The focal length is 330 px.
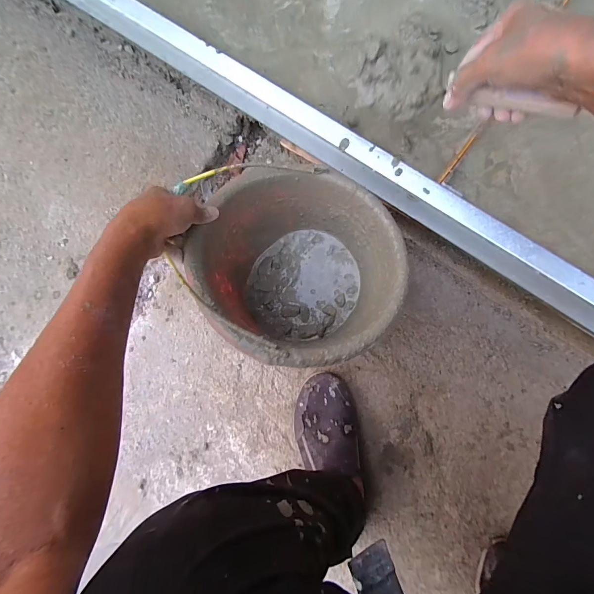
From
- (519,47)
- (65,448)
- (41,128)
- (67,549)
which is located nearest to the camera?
(67,549)

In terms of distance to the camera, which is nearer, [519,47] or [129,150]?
[519,47]

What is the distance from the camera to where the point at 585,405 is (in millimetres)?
358

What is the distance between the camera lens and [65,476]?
21.8 cm

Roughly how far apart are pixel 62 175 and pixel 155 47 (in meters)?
0.325

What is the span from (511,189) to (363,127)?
24.1cm

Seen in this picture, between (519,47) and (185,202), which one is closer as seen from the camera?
(519,47)

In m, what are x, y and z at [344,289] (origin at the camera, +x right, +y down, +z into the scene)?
(0.083, -0.013, 0.549)

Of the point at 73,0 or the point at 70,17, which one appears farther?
the point at 70,17

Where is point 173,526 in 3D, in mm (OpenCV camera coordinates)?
(-73, 136, 203)

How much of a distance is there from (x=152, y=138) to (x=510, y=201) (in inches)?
27.25

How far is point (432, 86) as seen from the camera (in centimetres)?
37.8

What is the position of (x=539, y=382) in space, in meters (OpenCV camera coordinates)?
(0.433, 0.152, 0.563)

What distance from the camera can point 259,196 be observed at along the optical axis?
0.493 metres

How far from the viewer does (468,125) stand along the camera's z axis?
47.6 centimetres

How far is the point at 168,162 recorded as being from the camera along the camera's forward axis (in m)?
0.690

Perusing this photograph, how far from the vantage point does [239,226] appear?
1.668ft

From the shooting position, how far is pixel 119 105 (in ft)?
2.348

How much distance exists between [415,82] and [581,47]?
0.182 m

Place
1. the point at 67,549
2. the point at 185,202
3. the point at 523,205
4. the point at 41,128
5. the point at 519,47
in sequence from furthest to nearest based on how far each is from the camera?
1. the point at 41,128
2. the point at 523,205
3. the point at 185,202
4. the point at 519,47
5. the point at 67,549

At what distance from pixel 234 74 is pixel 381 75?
25.3 cm

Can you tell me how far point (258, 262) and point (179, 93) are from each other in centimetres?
42.3

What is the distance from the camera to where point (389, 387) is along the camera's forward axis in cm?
59.7
